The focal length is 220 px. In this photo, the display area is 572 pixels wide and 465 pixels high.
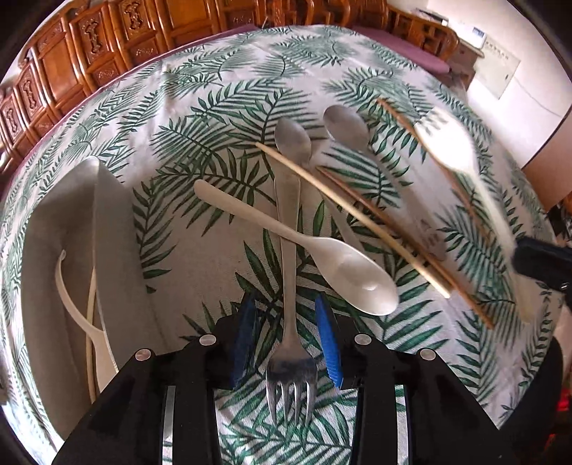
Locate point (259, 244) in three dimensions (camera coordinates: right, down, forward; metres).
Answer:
(-0.017, 0.001, 0.145)

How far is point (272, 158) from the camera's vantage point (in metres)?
0.17

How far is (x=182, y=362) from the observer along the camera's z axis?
6.4cm

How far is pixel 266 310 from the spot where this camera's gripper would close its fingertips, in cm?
1.3

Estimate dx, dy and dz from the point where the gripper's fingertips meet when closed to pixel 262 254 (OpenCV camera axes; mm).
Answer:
(-15, -28, 11)

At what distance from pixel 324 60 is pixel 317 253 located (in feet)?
1.06

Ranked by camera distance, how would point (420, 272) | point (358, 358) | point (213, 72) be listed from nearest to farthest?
point (358, 358), point (420, 272), point (213, 72)

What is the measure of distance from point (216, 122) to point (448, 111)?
33.2 centimetres

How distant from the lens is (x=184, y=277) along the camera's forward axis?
13.6 cm

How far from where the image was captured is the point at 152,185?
16.5 centimetres

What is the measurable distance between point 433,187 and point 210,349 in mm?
208

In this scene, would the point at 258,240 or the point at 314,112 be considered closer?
the point at 258,240

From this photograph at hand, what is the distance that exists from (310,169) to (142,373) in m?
0.17

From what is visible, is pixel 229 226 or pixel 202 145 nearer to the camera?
pixel 229 226

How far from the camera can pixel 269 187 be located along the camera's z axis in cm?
16.1

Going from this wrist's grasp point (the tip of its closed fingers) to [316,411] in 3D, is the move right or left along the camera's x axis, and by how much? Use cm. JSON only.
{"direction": "right", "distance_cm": 1.9}

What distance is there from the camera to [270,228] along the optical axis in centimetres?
14.5

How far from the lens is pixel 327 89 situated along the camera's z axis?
0.710 ft

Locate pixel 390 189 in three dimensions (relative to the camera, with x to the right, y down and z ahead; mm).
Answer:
(85, -44, 161)

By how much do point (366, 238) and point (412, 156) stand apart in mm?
109

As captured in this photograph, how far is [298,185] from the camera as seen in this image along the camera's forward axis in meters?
0.16

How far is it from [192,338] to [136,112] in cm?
30.4

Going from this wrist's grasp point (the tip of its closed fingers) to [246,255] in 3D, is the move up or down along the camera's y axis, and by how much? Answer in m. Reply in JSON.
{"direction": "up", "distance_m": 0.027}

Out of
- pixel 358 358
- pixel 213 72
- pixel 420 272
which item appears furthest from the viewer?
pixel 213 72

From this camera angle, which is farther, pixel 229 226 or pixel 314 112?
pixel 314 112

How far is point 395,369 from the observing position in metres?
0.06

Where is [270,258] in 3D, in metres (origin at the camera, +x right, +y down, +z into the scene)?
(-0.009, 0.010, 0.141)
